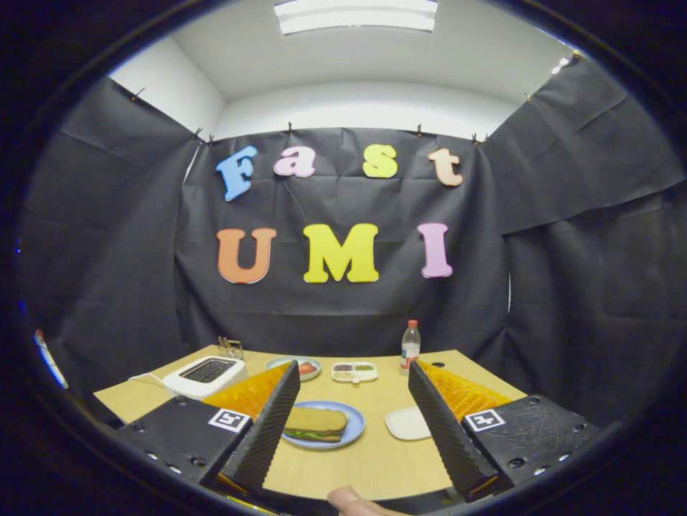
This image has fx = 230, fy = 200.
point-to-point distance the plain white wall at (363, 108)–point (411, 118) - 0.421 m
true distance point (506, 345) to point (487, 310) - 0.270 m
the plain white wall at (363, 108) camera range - 1.543 m
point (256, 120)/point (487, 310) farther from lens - point (256, 120)
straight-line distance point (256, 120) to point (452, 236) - 1.987 m
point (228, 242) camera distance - 1.074 m
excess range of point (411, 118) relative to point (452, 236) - 0.435 m
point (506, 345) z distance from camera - 0.906 m
